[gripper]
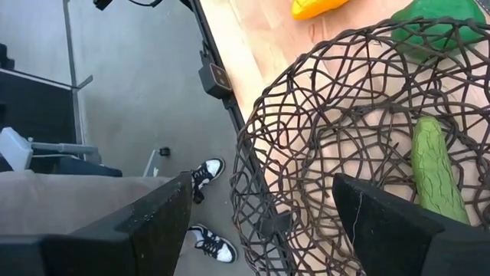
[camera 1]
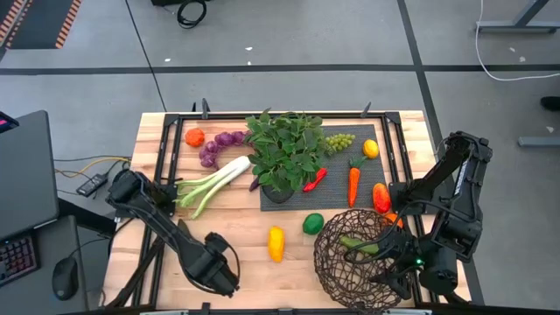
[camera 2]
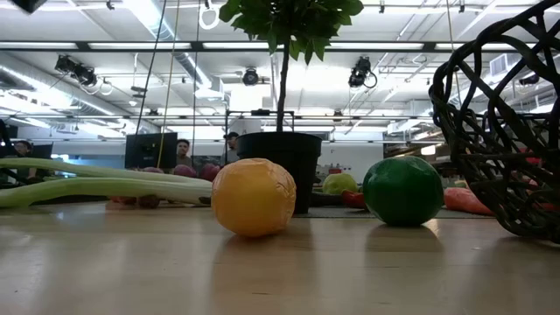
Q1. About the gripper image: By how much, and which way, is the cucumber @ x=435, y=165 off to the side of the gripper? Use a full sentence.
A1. To line the gripper up with the cucumber @ x=435, y=165, it needs to move 19.0 centimetres to the right.

